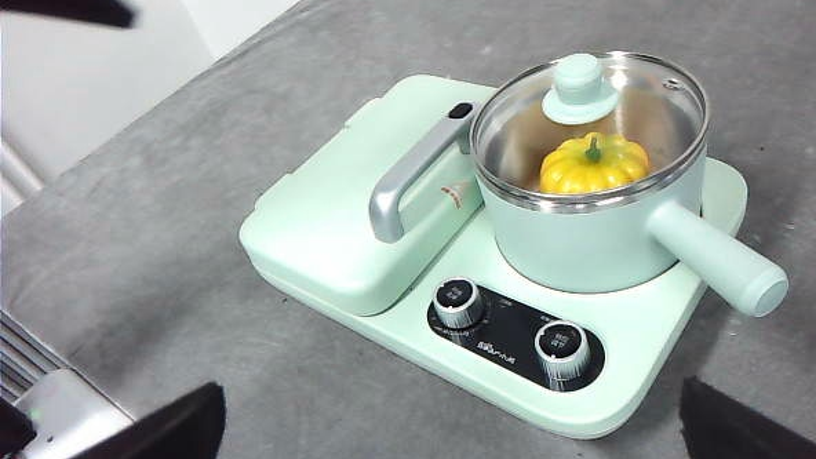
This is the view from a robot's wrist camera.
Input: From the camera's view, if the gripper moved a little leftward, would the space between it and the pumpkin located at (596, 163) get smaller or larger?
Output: larger
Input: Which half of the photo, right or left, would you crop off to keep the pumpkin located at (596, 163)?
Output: left
